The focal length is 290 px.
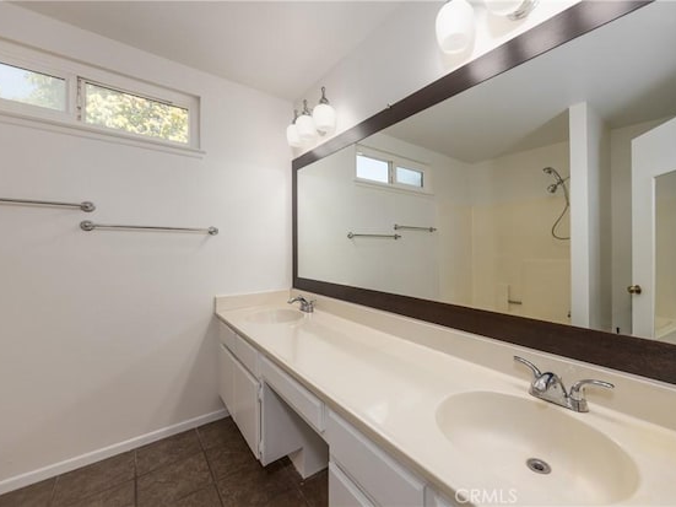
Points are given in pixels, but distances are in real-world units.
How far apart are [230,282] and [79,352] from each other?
0.87 metres

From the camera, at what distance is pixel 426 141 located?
53.0 inches

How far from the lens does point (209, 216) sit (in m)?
2.06

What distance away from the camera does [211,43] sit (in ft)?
5.81

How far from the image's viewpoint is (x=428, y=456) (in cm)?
61

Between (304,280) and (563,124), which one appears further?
(304,280)

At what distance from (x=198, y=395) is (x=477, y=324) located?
192cm

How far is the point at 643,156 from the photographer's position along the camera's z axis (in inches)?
29.0

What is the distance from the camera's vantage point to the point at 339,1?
55.6 inches

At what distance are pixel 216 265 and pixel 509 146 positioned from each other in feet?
6.25

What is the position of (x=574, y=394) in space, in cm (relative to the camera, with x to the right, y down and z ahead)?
(65, 39, 74)

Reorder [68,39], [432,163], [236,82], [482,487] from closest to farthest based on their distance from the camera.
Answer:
[482,487], [432,163], [68,39], [236,82]

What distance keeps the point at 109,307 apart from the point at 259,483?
1.30m

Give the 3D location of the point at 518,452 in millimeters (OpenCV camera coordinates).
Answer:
(510, 560, 770)

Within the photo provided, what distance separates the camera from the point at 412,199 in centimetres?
146

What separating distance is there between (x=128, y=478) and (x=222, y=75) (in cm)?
252

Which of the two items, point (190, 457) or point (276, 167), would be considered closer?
point (190, 457)

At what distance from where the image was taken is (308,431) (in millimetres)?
1537

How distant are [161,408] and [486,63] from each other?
8.46 ft

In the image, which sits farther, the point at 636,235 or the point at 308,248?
the point at 308,248

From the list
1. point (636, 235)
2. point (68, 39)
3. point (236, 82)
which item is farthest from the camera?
point (236, 82)

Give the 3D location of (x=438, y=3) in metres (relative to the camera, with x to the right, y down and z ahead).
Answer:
(0.45, -1.12, 1.25)

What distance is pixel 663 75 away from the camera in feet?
2.26
